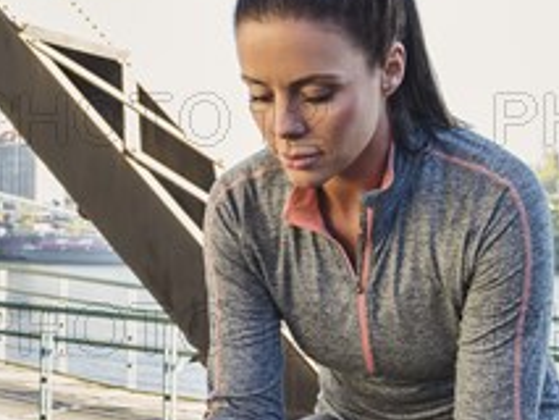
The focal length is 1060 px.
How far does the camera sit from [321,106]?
1.48 meters

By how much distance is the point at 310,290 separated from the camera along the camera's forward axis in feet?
5.39

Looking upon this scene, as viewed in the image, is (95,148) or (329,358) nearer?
(329,358)

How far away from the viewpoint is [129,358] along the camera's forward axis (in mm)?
9088

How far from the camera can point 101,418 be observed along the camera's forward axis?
9092 millimetres

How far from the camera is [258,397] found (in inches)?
64.8

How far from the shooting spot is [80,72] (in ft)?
11.0

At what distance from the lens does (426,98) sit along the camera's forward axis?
5.32ft

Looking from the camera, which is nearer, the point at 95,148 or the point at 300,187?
the point at 300,187

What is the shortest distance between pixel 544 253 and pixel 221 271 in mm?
507

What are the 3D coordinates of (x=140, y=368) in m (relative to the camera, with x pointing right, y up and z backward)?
(-1.24, -1.41, -9.32)

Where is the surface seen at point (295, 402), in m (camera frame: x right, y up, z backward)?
(0.04, -0.55, -3.01)

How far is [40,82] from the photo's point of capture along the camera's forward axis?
10.5 feet

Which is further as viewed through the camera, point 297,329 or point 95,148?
point 95,148

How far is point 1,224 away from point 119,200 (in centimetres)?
2477

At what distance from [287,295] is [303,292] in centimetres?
4

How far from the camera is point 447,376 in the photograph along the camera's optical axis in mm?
1605

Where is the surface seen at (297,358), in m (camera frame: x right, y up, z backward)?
(0.05, -0.42, -3.00)

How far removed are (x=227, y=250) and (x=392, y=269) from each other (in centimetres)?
29

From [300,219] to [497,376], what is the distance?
377mm

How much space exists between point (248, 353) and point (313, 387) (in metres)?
1.34
